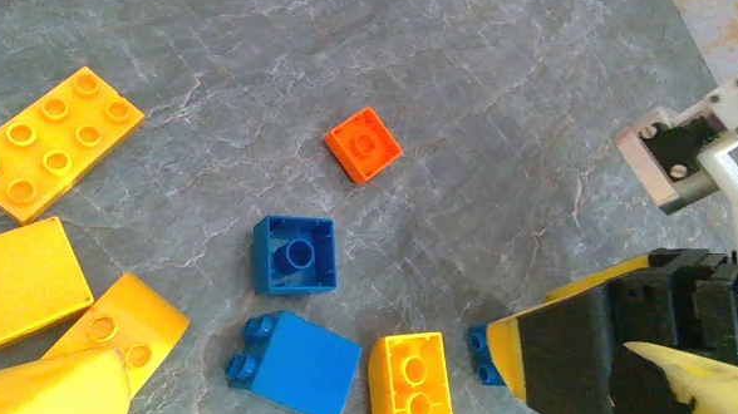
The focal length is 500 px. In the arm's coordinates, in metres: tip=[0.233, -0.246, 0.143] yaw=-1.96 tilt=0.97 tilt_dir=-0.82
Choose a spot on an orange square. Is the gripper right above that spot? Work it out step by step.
Orange square: pixel (363, 146)
Where the gripper would land: (200, 381)
Offset right in the picture ≈ 0.071 m
Offset up in the picture ≈ 0.120 m
Picture right, in the arm's axes = (cos(yaw), sin(yaw)) = (cos(-1.96), sin(-1.96)) = (-0.379, -0.925)
Picture up, in the arm's axes = (-sin(yaw), cos(yaw)) = (0.925, -0.379)
Move = offset right · picture right + offset up · picture up = 0.071 · (-0.379, -0.925) + 0.120 · (0.925, -0.379) = (0.084, -0.111) m
Target = tip + move = (0.233, -0.246) + (0.084, -0.111) = (0.317, -0.357) m
Length of the move = √(0.084² + (-0.111)²) = 0.139 m
Lined up (within 0.02 m)? 0.139 ≥ 0.02, so no
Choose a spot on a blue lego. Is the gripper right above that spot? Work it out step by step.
Blue lego: pixel (294, 363)
Where the gripper would land: (200, 381)
Offset right in the picture ≈ 0.027 m
Offset up in the picture ≈ 0.007 m
Picture right, in the arm's axes = (cos(yaw), sin(yaw)) = (cos(-1.96), sin(-1.96)) = (-0.379, -0.925)
Picture up, in the arm's axes = (-sin(yaw), cos(yaw)) = (0.925, -0.379)
Move = offset right · picture right + offset up · picture up = 0.027 · (-0.379, -0.925) + 0.007 · (0.925, -0.379) = (-0.004, -0.028) m
Target = tip + move = (0.233, -0.246) + (-0.004, -0.028) = (0.229, -0.274) m
Length of the move = √((-0.004)² + (-0.028)²) = 0.028 m
Lined up (within 0.02 m)? 0.028 ≥ 0.02, so no
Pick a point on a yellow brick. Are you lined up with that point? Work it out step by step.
Yellow brick: pixel (29, 162)
Where the gripper would land: (200, 381)
Offset right in the picture ≈ -0.076 m
Offset up in the picture ≈ 0.077 m
Picture right, in the arm's axes = (cos(yaw), sin(yaw)) = (cos(-1.96), sin(-1.96)) = (-0.379, -0.925)
Picture up, in the arm's axes = (-sin(yaw), cos(yaw)) = (0.925, -0.379)
Move = offset right · picture right + offset up · picture up = -0.076 · (-0.379, -0.925) + 0.077 · (0.925, -0.379) = (0.100, 0.041) m
Target = tip + move = (0.233, -0.246) + (0.100, 0.041) = (0.333, -0.205) m
Length of the move = √(0.100² + 0.041²) = 0.108 m
Lined up (within 0.02 m)? 0.108 ≥ 0.02, so no
